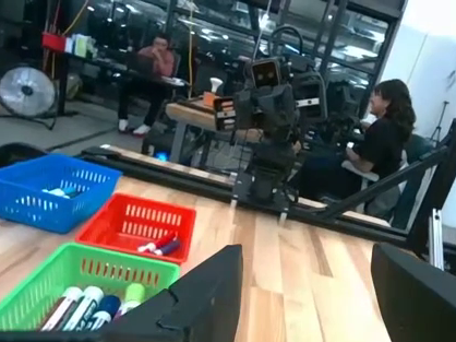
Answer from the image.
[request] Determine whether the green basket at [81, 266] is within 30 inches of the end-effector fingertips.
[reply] Yes
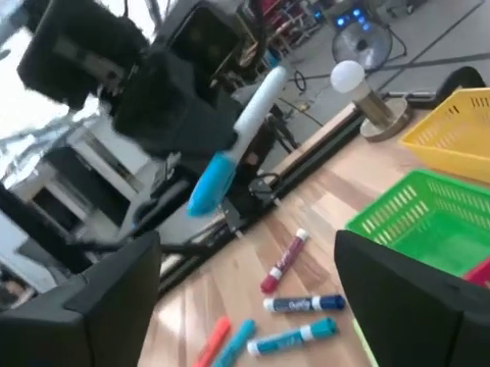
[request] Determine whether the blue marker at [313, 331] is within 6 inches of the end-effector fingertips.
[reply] No
